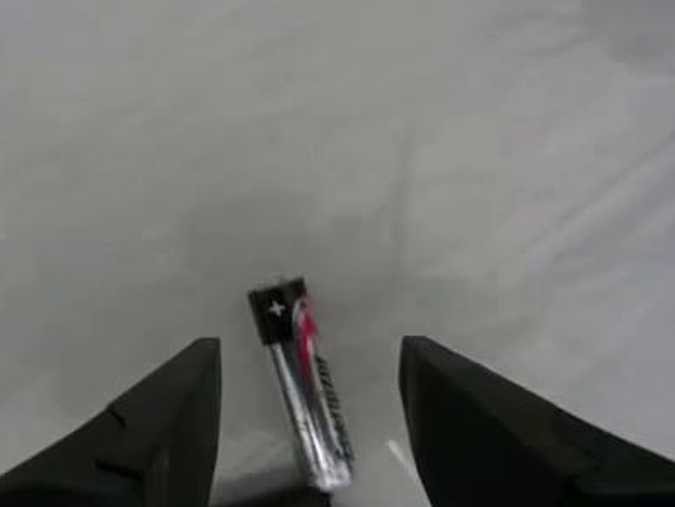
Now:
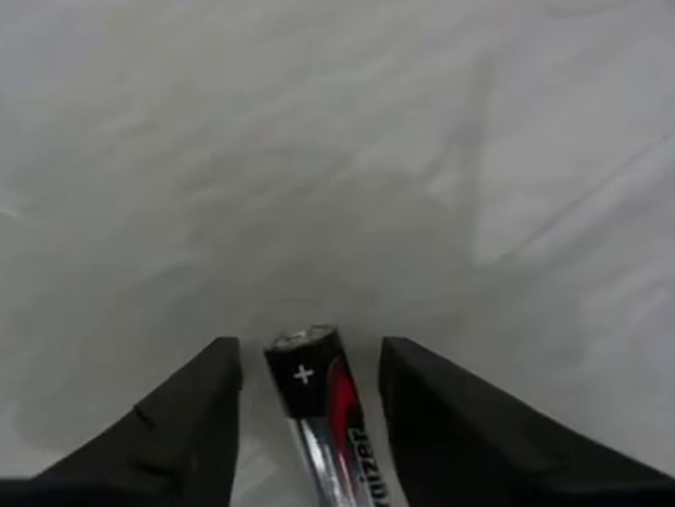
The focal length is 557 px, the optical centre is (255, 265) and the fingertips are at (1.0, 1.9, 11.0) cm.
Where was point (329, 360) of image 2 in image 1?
[295, 299]
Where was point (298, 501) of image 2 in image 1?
[270, 435]
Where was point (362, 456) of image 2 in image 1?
[320, 374]
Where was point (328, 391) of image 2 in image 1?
[293, 323]
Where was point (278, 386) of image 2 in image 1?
[258, 323]
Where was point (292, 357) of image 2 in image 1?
[267, 295]
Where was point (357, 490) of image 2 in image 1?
[316, 402]
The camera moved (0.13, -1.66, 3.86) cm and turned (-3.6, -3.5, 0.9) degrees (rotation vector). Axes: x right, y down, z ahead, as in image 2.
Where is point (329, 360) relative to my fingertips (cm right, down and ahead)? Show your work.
In image 1: (295, 299)
Lens distortion: small
With the camera's turn undone = (295, 299) rotated by (3.6, 3.5, -0.9) degrees = (330, 263)
Shift in y = 263 − 360 = -97 px
Pixels from centre = 263 − 265 = -2 px
Depth = (focal length × move down − pixels from centre × move ahead) / shift = (557 × (-1.66) − (-2) × 3.86) / (-97) = (-924.62 − (-7.72)) / (-97) = -916.9 / (-97) = 9.5 cm
Right of the camera = (x − centre x) × depth / focal length = (329 − 255) × 9.5 / 557 = 1.3 cm
Down from the camera = (y − centre y) × depth / focal length = (360 − 265) × 9.5 / 557 = 1.6 cm
From the fingertips = (right, down, depth) − fingertips = (1.3, 1.6, 9.5) − (1.0, 1.9, 11.0) = (0.3, -0.3, -1.5) cm
Between the fingers? yes
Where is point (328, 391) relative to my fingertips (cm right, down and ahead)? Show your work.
In image 1: (293, 323)
Lens distortion: small
With the camera's turn undone = (293, 323) rotated by (3.6, 3.5, -0.9) degrees = (328, 287)
Shift in y = 287 − 391 = -104 px
Pixels from centre = 287 − 265 = 22 px
Depth = (focal length × move down − pixels from centre × move ahead) / shift = (557 × (-1.66) − 22 × 3.86) / (-104) = (-924.62 − 84.92) / (-104) = -1009.54 / (-104) = 9.7 cm
Right of the camera = (x − centre x) × depth / focal length = (328 − 255) × 9.7 / 557 = 1.3 cm
Down from the camera = (y − centre y) × depth / focal length = (391 − 265) × 9.7 / 557 = 2.2 cm
From the fingertips = (right, down, depth) − fingertips = (1.3, 2.2, 9.7) − (1.0, 1.9, 11.0) = (0.3, 0.3, -1.3) cm
Between the fingers? yes
